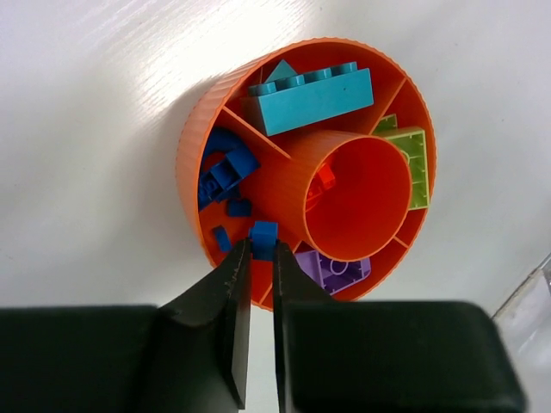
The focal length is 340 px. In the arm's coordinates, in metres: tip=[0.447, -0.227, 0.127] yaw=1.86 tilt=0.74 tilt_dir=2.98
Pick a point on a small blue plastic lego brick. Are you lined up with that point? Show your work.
Small blue plastic lego brick: at (238, 206)
Going straight down, the gripper lands at: (222, 210)
Error right in the image: about 0.011 m
Error up in the image: about 0.002 m
Image right, in the arm's axes = (cos(yaw), sin(yaw)) = (cos(1.86), sin(1.86)) = (-0.285, 0.958)
Image up, in the arm's axes = (-sin(yaw), cos(yaw)) = (-0.958, -0.285)
Move = error right * image right + error up * image up = 0.011 * (-0.285, 0.958) + 0.002 * (-0.958, -0.285) = (-0.005, 0.010) m
Goal = tip + move = (0.447, -0.227) + (-0.005, 0.010) = (0.442, -0.217) m
Distance to move = sqrt((-0.005)^2 + 0.010^2) = 0.011 m
Lined up (within 0.02 m)? 0.011 < 0.02, so yes
